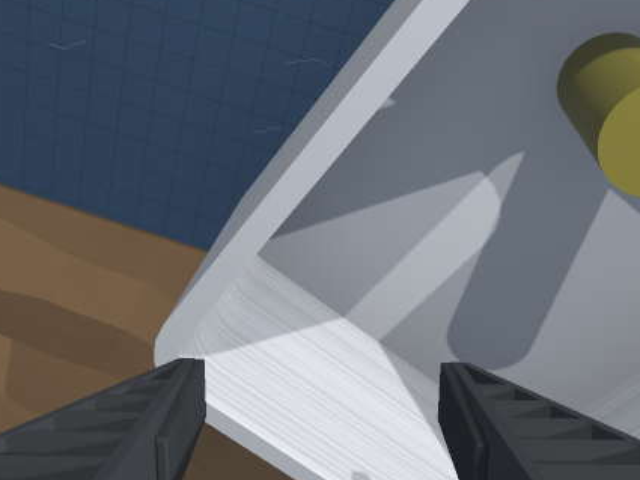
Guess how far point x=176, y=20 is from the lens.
208 mm

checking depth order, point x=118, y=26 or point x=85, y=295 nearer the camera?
point x=118, y=26

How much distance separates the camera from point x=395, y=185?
222 mm

